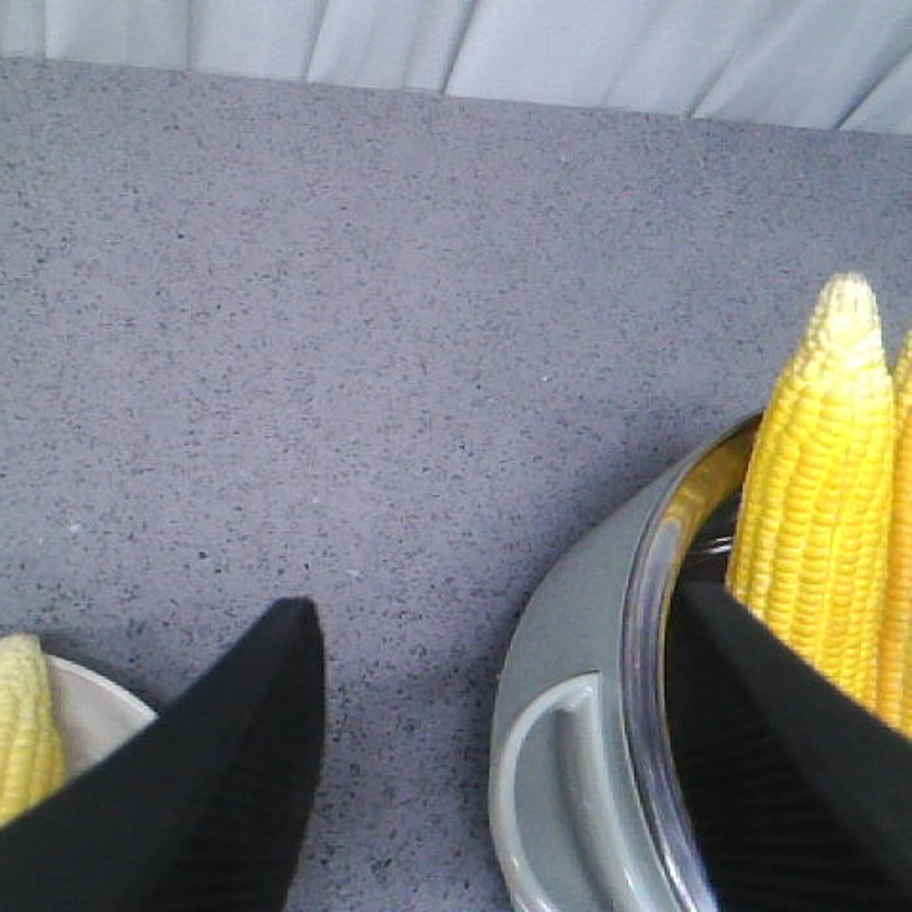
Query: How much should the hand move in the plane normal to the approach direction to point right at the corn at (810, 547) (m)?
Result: The in-plane displacement from the gripper axis to the corn at (810, 547) amounts to 0.102 meters right and 0.075 meters down.
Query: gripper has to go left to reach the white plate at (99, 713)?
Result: Yes
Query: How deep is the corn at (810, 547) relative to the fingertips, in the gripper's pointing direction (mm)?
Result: Measured along the approach axis, the fingertips are short of the corn at (810, 547) by 159 millimeters.
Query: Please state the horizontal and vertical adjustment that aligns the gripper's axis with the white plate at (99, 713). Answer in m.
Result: To center the white plate at (99, 713) on the tool axis, the gripper moves 0.130 meters left and 0.137 meters down.
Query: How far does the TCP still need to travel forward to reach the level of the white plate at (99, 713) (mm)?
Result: In the pointing direction, the distance still to close between the jaws and the white plate at (99, 713) is 162 millimeters.
